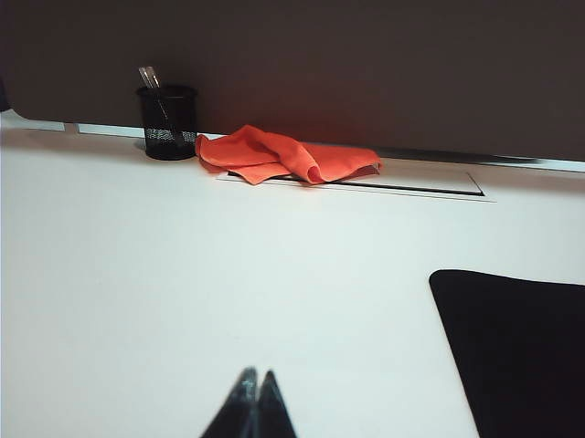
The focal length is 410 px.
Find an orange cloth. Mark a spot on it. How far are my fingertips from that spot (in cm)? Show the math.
Where the fingertips would meet: at (259, 386), depth: about 9.5 cm
Orange cloth: at (282, 157), depth: about 64.0 cm
Forward = object depth - fingertip depth = 64.0 - 9.5 = 54.5 cm
Right of the fingertips: about -1.8 cm
Down from the fingertips: about -13.5 cm
Straight-line distance = sqrt(forward^2 + right^2 + down^2) = sqrt(54.5^2 + (-1.8)^2 + (-13.5)^2) = 56.2 cm
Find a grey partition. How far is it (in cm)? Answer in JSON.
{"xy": [365, 64], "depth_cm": 64.2}
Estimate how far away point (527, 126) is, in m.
0.666
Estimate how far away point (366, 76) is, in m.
0.651
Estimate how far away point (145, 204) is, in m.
0.524
